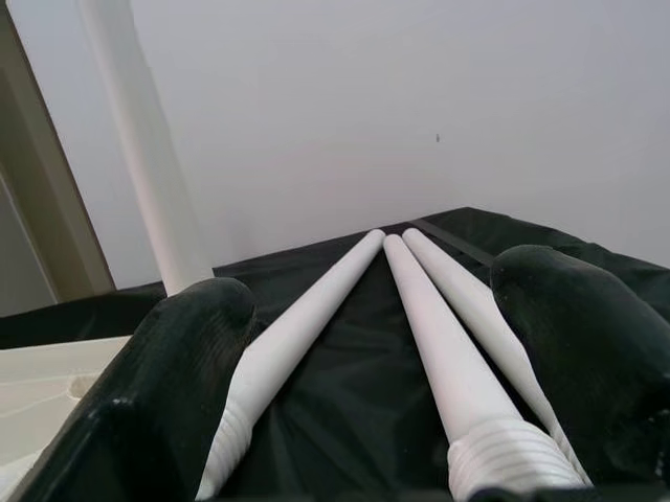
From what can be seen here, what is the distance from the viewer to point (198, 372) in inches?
2.73

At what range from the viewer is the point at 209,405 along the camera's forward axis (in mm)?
76

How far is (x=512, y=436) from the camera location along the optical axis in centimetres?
13.0

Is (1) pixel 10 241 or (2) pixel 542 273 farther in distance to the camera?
(1) pixel 10 241

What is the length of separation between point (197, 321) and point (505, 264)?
6.8 cm

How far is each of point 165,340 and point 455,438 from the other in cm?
12.7

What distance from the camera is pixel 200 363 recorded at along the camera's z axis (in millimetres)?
70

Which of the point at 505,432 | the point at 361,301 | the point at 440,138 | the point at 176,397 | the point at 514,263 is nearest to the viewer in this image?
the point at 176,397

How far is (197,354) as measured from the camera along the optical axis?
0.07 metres

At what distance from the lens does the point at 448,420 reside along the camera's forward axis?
0.532 feet

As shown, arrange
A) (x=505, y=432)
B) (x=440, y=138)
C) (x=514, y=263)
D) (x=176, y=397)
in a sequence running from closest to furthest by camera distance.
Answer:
(x=176, y=397) → (x=514, y=263) → (x=505, y=432) → (x=440, y=138)

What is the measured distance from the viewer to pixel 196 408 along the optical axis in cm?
7.0

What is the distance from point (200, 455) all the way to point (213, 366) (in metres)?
0.01

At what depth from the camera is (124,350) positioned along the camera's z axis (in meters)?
0.07

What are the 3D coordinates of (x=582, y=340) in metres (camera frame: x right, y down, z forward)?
(0.039, 0.015, 0.067)

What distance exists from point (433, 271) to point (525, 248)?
0.778ft

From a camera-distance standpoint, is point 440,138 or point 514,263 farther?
point 440,138

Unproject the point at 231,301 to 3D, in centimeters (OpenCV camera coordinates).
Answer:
(-2.2, 1.2, 8.7)

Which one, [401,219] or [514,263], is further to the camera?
[401,219]

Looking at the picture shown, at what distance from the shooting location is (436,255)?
1.199 ft

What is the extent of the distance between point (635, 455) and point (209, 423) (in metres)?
0.07

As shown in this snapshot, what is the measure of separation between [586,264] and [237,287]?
0.240 ft

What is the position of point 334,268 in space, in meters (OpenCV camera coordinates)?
(-0.002, 0.020, 0.365)
